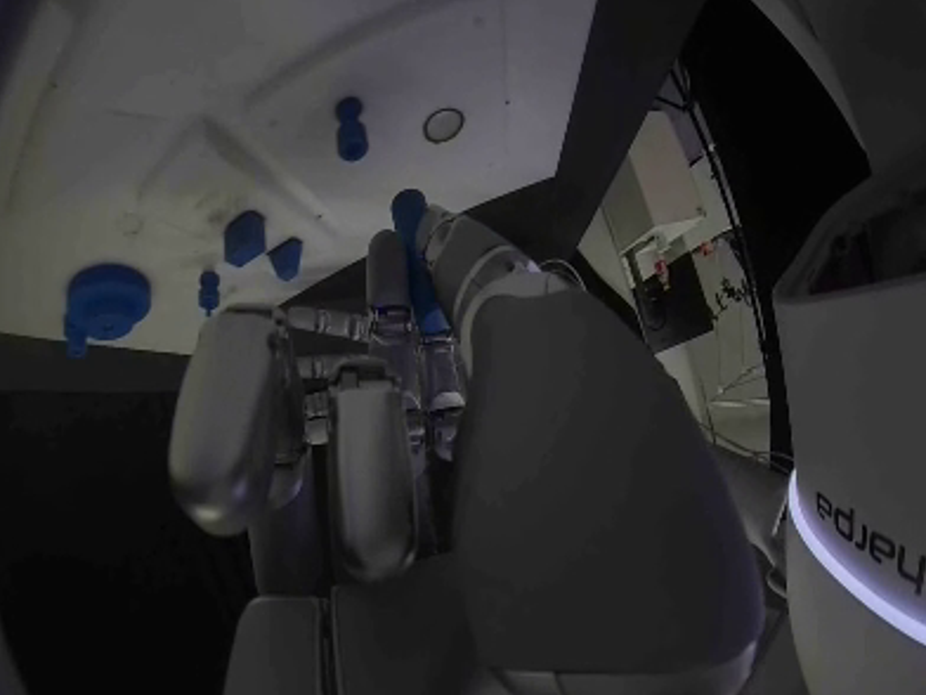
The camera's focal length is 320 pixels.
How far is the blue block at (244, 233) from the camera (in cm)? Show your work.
True span ≈ 2.2 cm
Edge pixels: (244, 213), (244, 263)
Apparent span = 263 - 213 = 50 px
Distance = focal length · true span / apparent span = 320 · 2.2 / 50 = 14.1 cm
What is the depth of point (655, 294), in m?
1.561
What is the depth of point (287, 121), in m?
0.105
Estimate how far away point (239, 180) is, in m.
0.117
